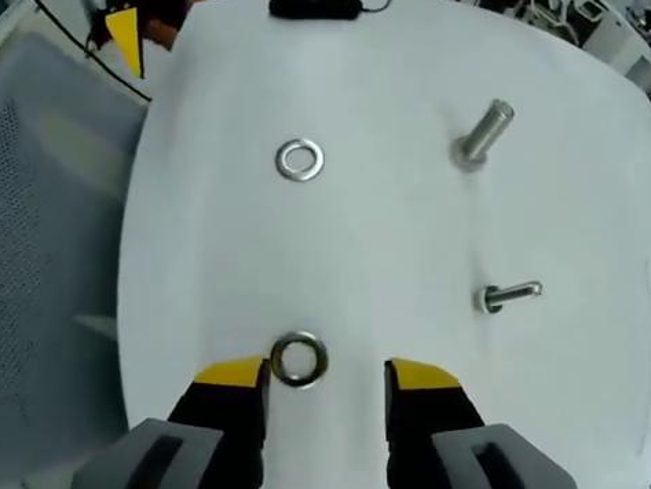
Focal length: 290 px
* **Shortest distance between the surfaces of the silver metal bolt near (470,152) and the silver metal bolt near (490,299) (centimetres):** 9.1
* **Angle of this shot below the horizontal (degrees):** 74
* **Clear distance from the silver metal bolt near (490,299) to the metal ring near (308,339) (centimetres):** 10.5
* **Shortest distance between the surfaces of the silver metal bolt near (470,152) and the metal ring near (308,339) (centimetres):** 16.7
